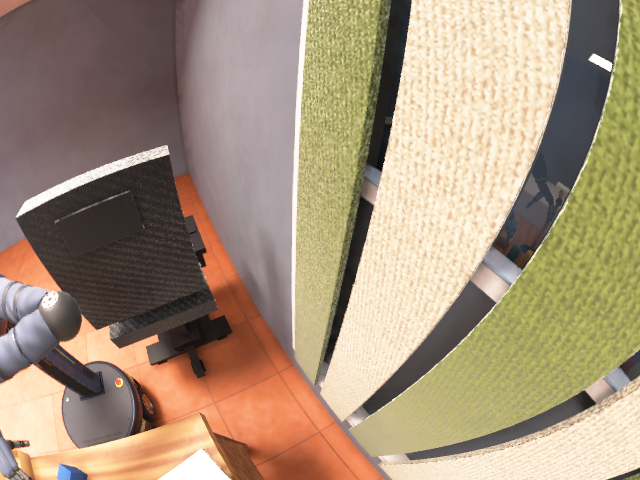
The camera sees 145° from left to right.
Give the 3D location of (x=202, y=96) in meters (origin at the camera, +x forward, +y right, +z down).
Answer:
(1.178, -0.675, -0.824)

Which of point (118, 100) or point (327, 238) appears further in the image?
point (118, 100)

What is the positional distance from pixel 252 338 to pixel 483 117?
1520 mm

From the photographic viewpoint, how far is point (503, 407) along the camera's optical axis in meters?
0.182

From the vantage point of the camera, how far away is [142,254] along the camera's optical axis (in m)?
0.608

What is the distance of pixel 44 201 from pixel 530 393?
0.929 meters

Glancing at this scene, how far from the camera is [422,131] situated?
19.1cm

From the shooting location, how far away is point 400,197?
0.786 ft

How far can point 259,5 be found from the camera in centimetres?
43.2

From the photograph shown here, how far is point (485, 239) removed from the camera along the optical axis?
0.572 ft

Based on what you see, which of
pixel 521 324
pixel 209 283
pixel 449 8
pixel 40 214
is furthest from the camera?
pixel 209 283

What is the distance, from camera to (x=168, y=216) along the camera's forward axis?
1.980 feet

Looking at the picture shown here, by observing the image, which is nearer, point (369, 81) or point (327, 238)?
point (369, 81)

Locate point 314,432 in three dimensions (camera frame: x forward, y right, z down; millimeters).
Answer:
(1007, -28, 963)

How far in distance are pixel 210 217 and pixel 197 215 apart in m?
0.217

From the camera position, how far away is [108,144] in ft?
6.754

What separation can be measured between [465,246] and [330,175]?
19.5cm

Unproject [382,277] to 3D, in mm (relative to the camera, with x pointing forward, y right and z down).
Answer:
(304, 77, 46)

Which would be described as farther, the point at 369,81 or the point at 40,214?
the point at 40,214

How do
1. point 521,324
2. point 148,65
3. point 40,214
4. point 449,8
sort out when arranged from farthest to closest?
1. point 148,65
2. point 40,214
3. point 521,324
4. point 449,8

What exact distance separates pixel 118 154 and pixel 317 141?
3.177 m

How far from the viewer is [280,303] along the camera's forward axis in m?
1.041

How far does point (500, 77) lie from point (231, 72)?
87.2 centimetres
